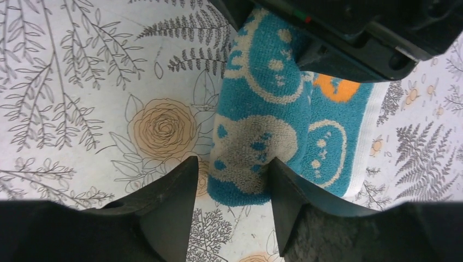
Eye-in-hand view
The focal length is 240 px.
Relative to where the hand is now, is the teal towel at (280,120) left or right?

right

